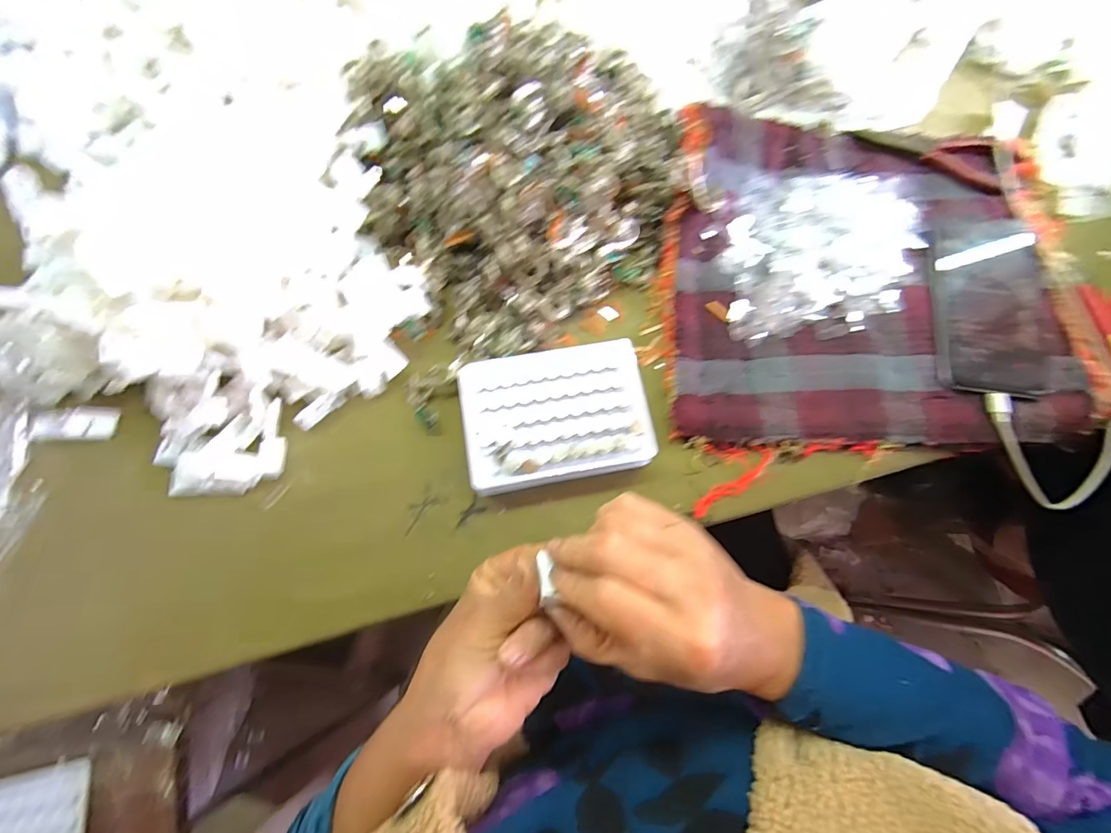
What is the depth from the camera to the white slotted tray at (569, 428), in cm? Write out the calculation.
Edge pixels: (463, 433), (646, 398)
Real size parallel to the image plane ≈ 13.9 cm
Size in the image = √((646 − 463)² + (433 − 398)²) = 186 px
Focal length ≈ 470 px
Depth = focal length × real size ÷ size in the image = 470 × 13.9 ÷ 186 = 35.1 cm
